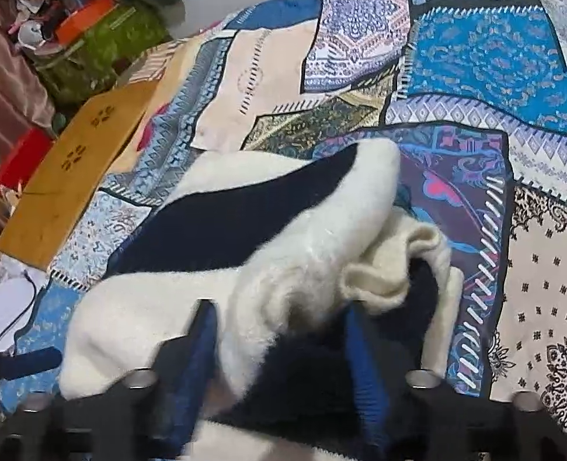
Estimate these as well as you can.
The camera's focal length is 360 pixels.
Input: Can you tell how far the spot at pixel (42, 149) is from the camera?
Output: Maybe 96.8 centimeters.
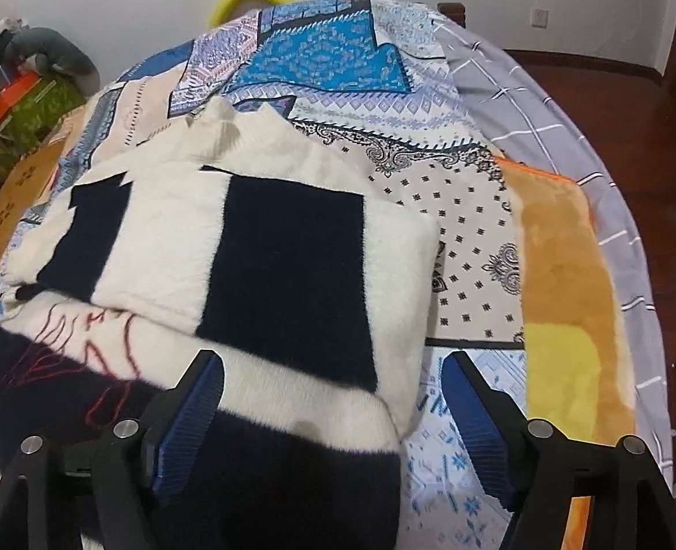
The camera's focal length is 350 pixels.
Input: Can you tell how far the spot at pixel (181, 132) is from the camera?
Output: Maybe 32.5 centimeters.
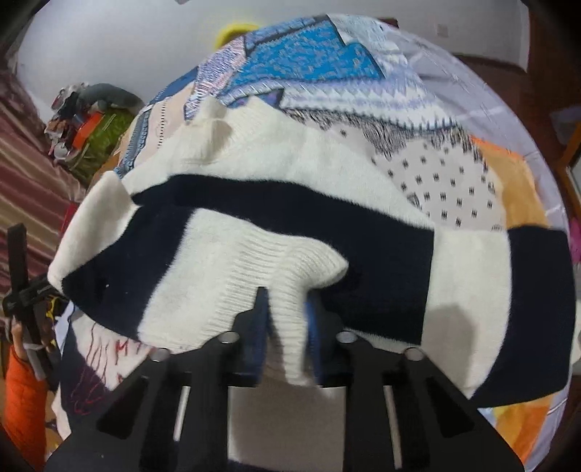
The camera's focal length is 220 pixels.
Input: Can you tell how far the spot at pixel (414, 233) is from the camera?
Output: Maybe 15.1 centimeters.
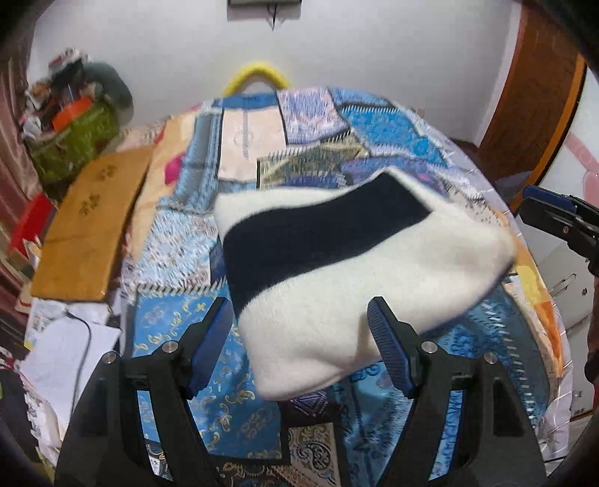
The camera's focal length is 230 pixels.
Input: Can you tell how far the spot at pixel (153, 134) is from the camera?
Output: Maybe 68.1 centimeters.
